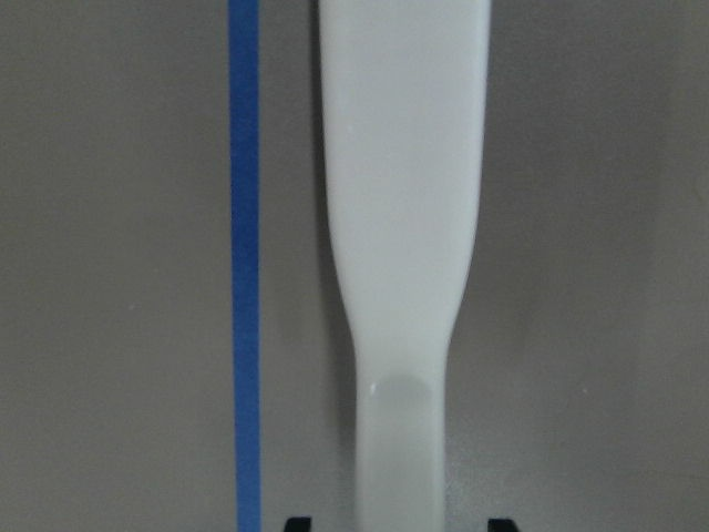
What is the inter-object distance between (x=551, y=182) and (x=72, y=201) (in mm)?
170

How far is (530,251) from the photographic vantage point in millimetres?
182

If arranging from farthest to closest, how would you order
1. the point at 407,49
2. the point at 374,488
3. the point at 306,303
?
the point at 306,303 → the point at 374,488 → the point at 407,49

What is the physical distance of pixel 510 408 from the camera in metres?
0.20

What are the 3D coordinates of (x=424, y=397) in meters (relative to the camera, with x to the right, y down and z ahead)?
(0.023, 0.044, 0.171)

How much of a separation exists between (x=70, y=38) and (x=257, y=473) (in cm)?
17.5

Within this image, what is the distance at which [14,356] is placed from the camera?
7.96 inches

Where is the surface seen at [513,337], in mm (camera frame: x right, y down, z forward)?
(59, 27, 190)

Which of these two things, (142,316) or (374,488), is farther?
(142,316)

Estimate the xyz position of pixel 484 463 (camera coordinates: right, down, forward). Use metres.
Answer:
(0.051, 0.079, 0.204)

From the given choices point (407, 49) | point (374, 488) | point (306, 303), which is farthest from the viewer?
point (306, 303)

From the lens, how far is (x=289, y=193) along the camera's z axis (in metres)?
0.18

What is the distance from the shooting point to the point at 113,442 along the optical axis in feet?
0.69

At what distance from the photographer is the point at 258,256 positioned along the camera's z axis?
0.614 feet

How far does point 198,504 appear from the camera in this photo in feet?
0.71

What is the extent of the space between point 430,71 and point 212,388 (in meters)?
0.14

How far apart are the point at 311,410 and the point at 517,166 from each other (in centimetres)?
11.9

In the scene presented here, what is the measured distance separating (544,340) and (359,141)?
0.10 metres

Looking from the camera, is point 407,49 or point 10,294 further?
point 10,294

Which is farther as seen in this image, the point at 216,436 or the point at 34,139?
the point at 216,436

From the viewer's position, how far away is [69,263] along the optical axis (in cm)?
19.1

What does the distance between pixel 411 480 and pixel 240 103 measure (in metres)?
0.14

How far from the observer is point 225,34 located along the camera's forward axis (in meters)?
0.17
